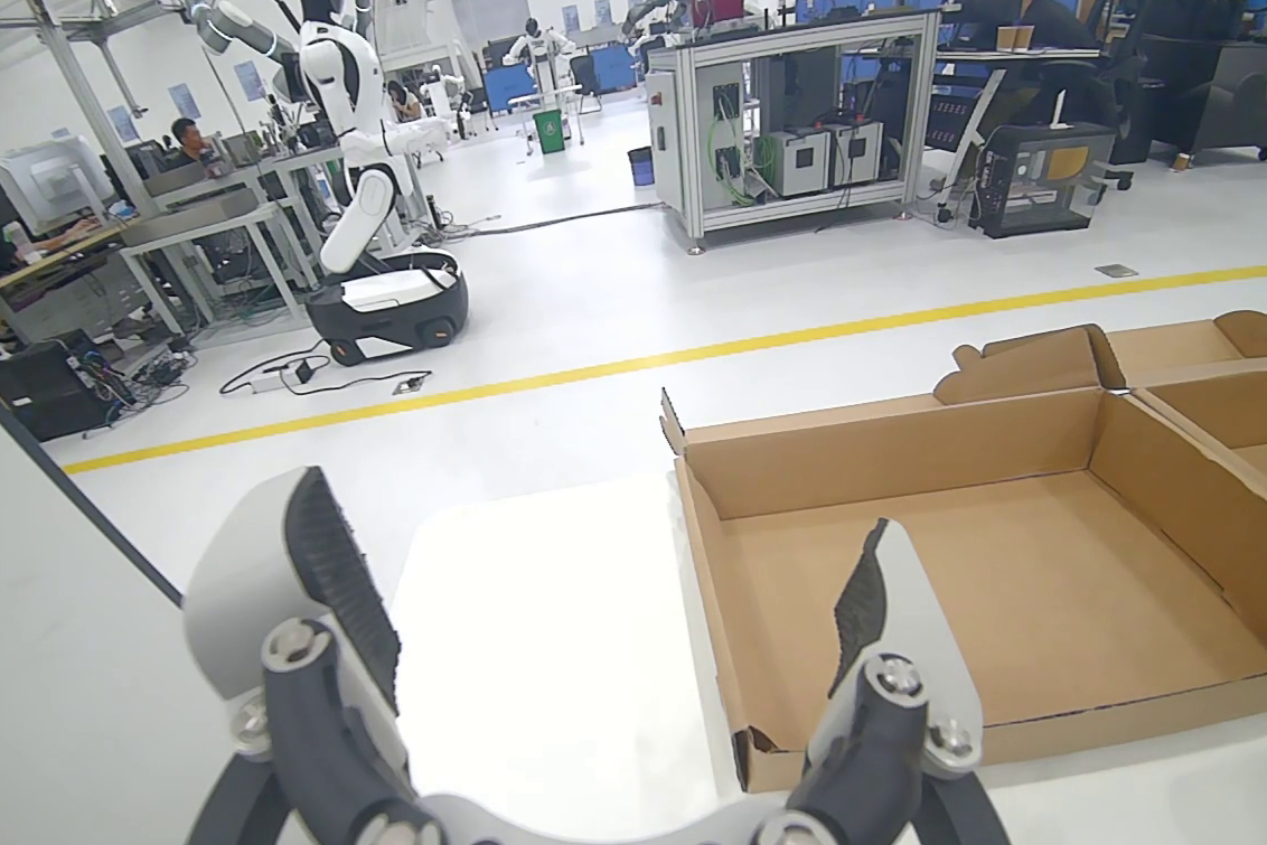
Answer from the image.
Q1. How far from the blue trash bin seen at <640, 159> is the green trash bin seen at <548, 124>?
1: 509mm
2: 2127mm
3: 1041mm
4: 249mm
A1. 2

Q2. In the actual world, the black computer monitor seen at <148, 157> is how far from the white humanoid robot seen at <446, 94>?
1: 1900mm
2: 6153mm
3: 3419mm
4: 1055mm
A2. 3

